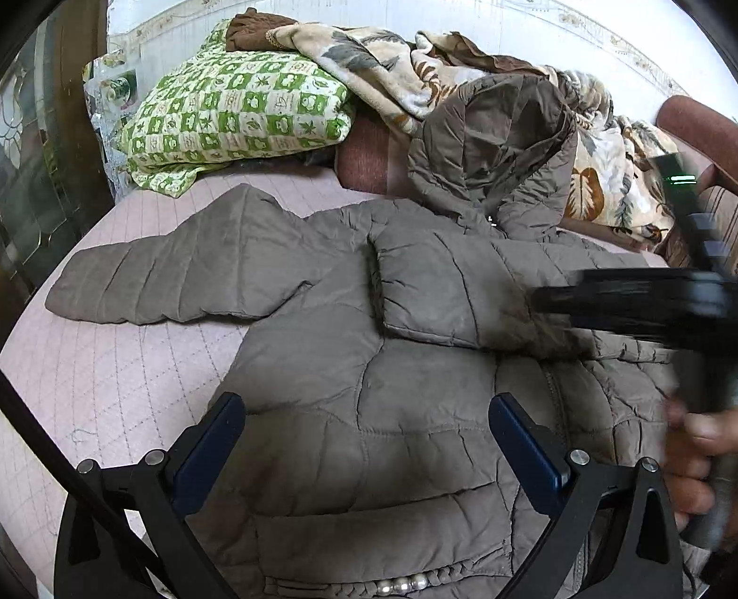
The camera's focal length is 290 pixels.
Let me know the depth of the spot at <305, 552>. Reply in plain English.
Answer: Roughly 10.4 cm.
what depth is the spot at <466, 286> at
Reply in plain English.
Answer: Roughly 20.5 cm from the viewpoint.
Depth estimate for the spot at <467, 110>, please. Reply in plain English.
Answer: Its depth is about 31.6 cm.
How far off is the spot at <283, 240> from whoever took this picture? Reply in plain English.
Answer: Around 26.0 cm.
